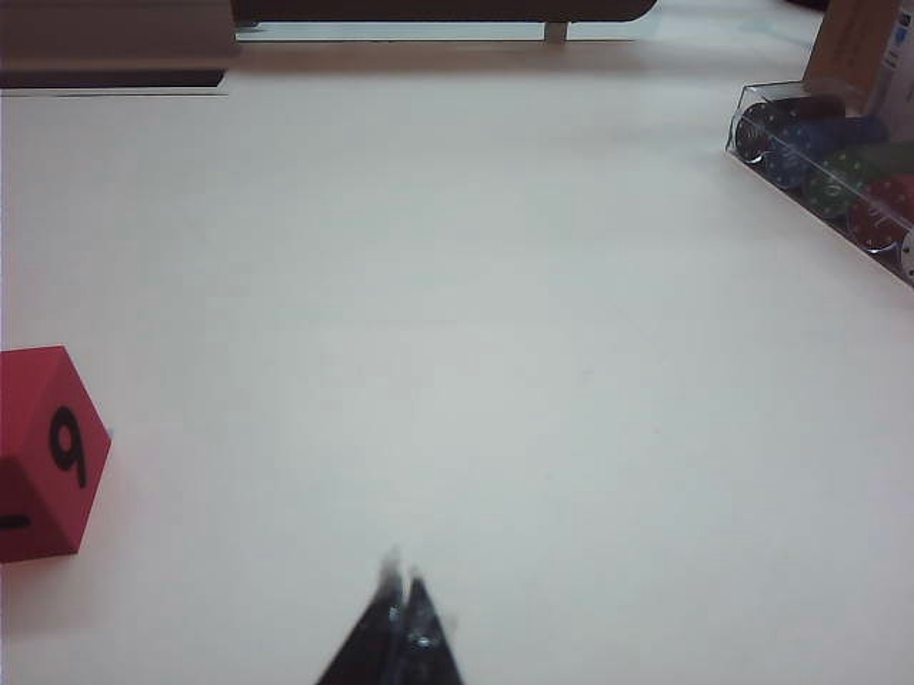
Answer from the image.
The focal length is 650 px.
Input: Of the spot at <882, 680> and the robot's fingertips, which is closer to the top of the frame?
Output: the robot's fingertips
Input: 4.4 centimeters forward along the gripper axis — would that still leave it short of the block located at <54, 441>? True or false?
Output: true
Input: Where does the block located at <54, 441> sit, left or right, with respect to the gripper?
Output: left
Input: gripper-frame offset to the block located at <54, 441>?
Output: left: 12.9 centimeters, down: 6.0 centimeters and forward: 10.2 centimeters
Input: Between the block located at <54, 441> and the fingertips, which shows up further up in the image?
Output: the block located at <54, 441>
